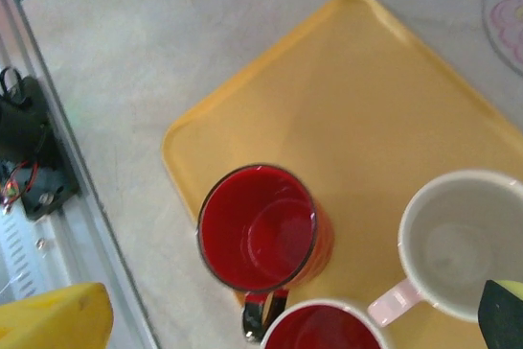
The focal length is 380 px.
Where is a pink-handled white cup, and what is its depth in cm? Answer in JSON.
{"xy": [476, 239], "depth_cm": 28.7}
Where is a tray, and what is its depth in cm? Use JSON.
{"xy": [352, 91], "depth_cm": 36.1}
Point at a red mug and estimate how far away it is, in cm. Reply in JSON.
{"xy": [261, 226], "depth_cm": 33.9}
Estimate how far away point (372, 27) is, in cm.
37.5
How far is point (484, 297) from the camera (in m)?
0.091
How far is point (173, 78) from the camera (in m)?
0.434
